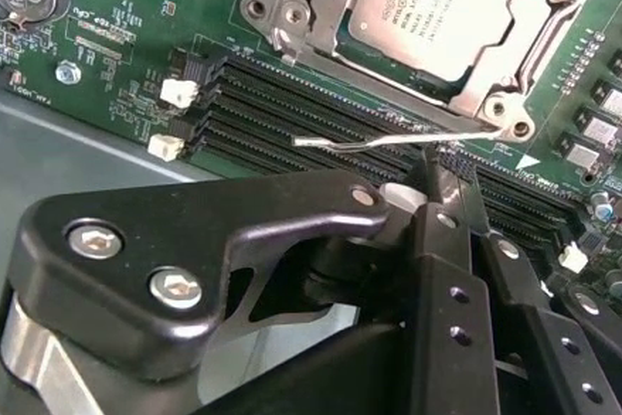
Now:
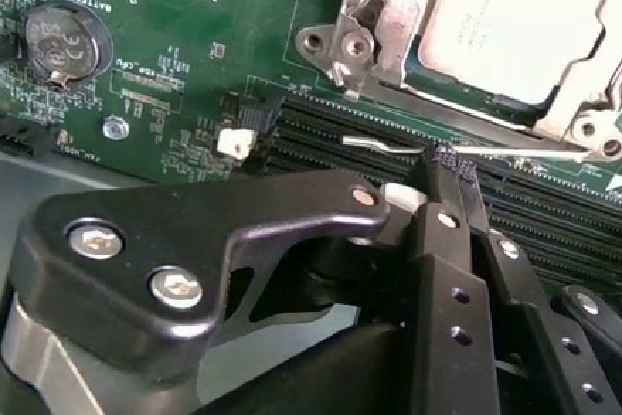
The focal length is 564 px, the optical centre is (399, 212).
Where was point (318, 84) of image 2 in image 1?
[259, 47]
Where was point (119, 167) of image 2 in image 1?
[69, 111]
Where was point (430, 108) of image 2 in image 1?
[359, 78]
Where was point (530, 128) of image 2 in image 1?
[447, 104]
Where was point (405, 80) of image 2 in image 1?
[337, 49]
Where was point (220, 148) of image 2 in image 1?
[163, 96]
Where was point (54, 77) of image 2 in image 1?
[12, 17]
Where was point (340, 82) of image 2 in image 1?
[278, 47]
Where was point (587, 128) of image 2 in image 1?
[497, 108]
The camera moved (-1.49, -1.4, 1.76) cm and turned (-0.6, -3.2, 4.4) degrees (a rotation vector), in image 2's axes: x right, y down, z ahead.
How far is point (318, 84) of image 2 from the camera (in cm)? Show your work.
Same point in image 1: (259, 47)
Lens distortion: small
Corrected for the turn = (259, 47) rotated by (0.6, 3.2, -4.4) degrees = (279, 53)
Disparity in x = 279 − 318 = -39 px
Pixels from centre = 279 − 399 = -120 px
Depth = (focal length × move right − pixels from centre × move ahead) / disparity = (564 × (-1.49) − (-120) × 1.76) / (-39) = (-840.36 − (-211.2)) / (-39) = -629.16 / (-39) = 16.1 cm
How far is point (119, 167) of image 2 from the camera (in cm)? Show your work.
Same point in image 1: (69, 111)
Lens distortion: small
Corrected for the turn = (69, 111) rotated by (0.6, 3.2, -4.4) degrees = (103, 132)
Disparity in y = 132 − 167 = -35 px
Pixels from centre = 132 − 212 = -80 px
Depth = (focal length × move down − pixels from centre × move ahead) / disparity = (564 × (-1.4) − (-80) × 1.76) / (-35) = (-789.6 − (-140.8)) / (-35) = -648.8 / (-35) = 18.5 cm
